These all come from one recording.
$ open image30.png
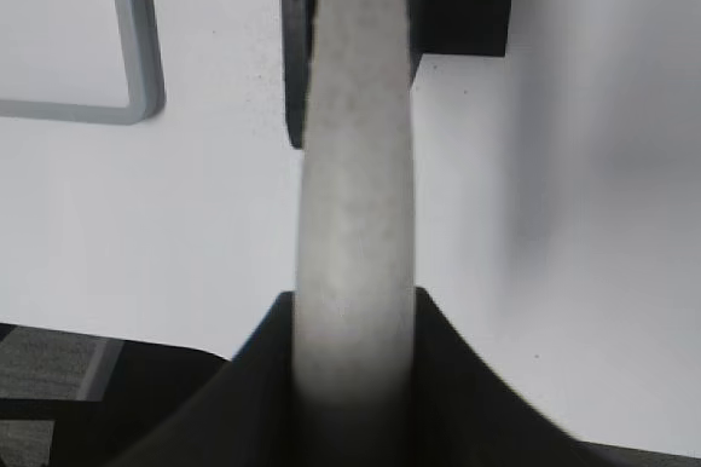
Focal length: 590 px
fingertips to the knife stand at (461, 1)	2 in to the right; 2 in up; 5 in forward
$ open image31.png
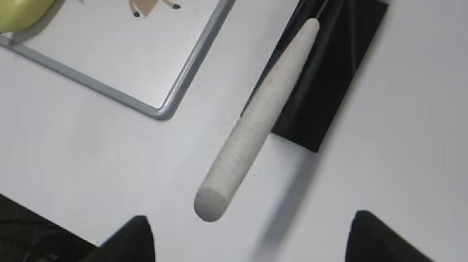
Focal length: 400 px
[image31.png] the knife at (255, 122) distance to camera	8 in
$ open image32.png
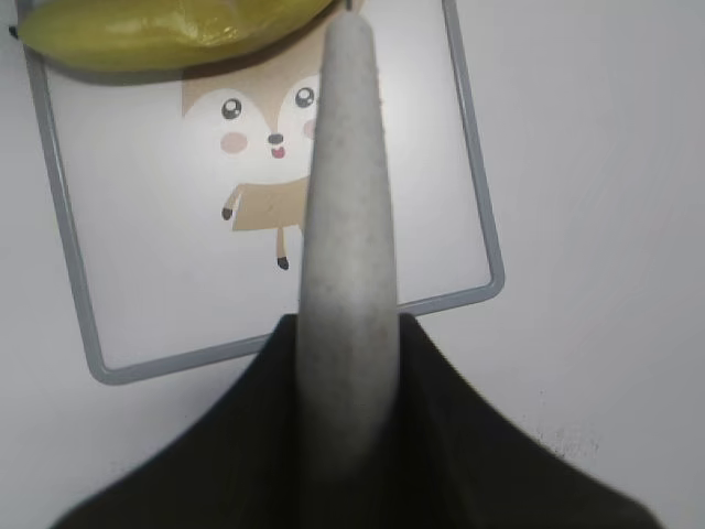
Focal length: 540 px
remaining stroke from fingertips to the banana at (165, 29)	7 in
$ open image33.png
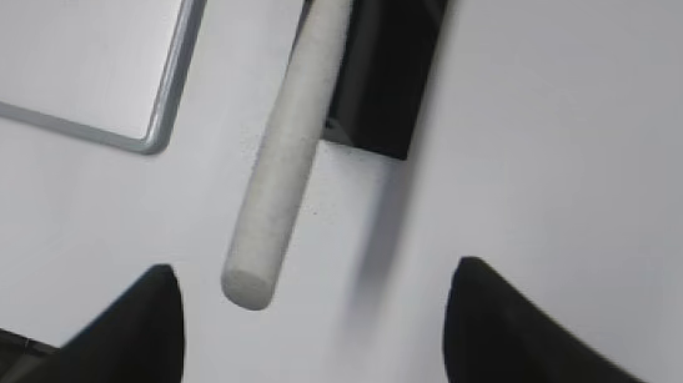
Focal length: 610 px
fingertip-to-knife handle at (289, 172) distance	3 in
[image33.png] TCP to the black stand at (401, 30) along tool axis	10 in
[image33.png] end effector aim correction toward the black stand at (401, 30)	2 in to the right; 0 in up
